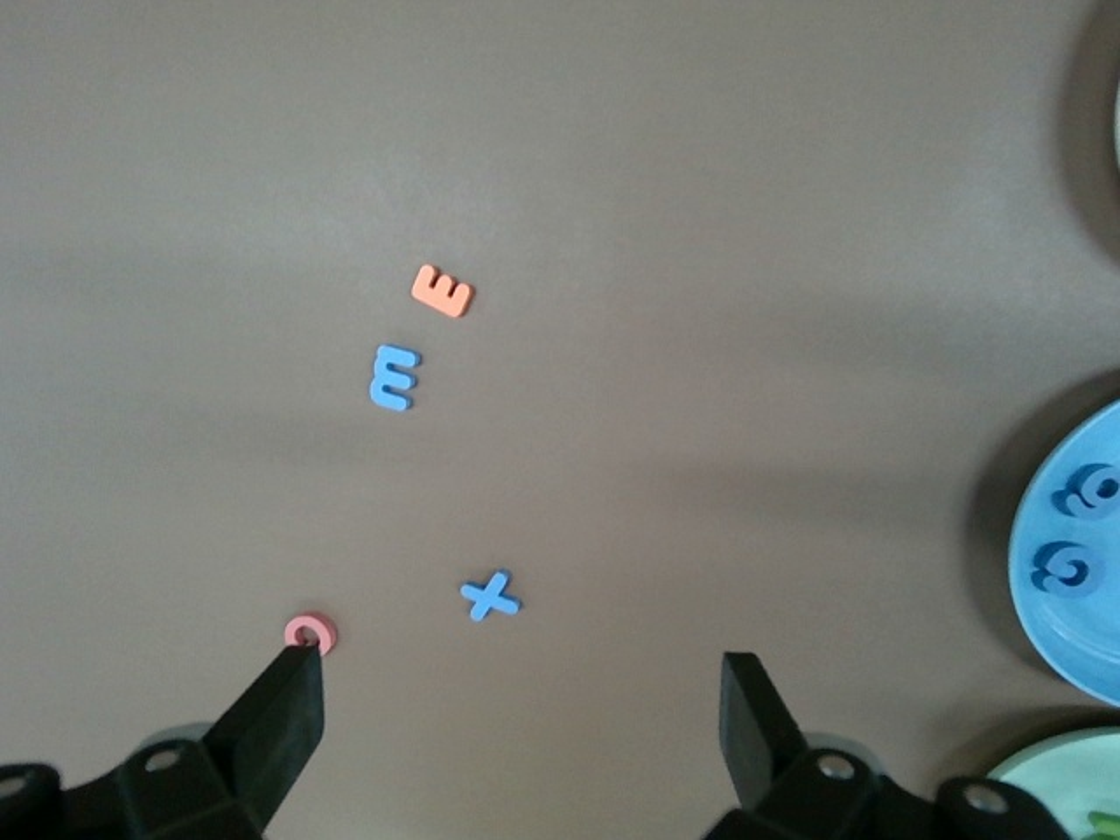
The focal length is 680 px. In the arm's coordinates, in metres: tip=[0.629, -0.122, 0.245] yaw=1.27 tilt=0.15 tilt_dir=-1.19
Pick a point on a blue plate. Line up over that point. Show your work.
Blue plate: at (1068, 520)
Going straight down, the gripper lands at: (597, 455)
Gap right in the image ≈ 0.266 m
Gap up in the image ≈ -0.035 m
Image right, in the arm's axes = (cos(yaw), sin(yaw)) = (cos(1.27), sin(1.27)) = (0.296, 0.955)
Image up, in the arm's axes = (-sin(yaw), cos(yaw)) = (-0.955, 0.296)
Move = gap right × image right + gap up × image up = 0.266 × (0.296, 0.955) + (-0.035) × (-0.955, 0.296) = (0.112, 0.244) m
Goal = tip + move = (0.629, -0.122) + (0.112, 0.244) = (0.741, 0.122) m
Distance to move = √(0.112² + 0.244²) = 0.268 m
Lined up before moving (within 0.02 m)? 0.268 ≥ 0.02, so no
